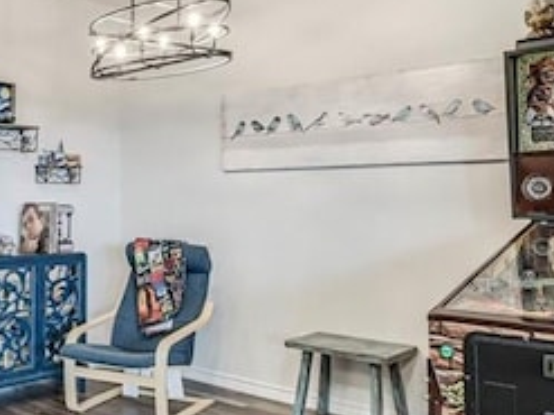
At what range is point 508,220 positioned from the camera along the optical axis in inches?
139

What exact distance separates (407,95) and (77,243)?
2537 millimetres

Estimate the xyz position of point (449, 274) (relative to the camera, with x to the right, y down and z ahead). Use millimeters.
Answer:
(850, 343, 3688)

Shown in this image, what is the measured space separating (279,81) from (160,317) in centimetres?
162

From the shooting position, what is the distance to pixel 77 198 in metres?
4.92

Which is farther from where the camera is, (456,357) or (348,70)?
(348,70)

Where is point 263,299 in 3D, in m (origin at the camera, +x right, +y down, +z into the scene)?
(-0.10, 0.58, 4.42)

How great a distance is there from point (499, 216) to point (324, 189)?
100cm

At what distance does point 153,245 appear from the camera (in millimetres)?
4212

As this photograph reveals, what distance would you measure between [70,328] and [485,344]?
287 centimetres

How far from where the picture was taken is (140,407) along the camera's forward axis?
413 cm

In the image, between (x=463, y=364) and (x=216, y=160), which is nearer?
(x=463, y=364)

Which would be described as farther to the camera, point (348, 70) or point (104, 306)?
point (104, 306)

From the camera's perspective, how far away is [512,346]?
224 cm

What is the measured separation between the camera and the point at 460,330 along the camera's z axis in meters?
2.33

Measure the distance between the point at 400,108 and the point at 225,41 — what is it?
4.60ft

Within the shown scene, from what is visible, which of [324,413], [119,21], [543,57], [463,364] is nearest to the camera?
[463,364]

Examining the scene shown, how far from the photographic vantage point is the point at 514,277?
8.89 ft

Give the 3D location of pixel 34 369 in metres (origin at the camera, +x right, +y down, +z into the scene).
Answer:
(-1.50, 1.00, 4.12)

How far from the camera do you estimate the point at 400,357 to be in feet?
11.8

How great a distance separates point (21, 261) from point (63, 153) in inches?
40.5

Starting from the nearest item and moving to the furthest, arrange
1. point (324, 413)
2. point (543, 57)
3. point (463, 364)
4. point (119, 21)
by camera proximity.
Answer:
point (463, 364) < point (543, 57) < point (324, 413) < point (119, 21)

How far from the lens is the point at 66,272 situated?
434cm
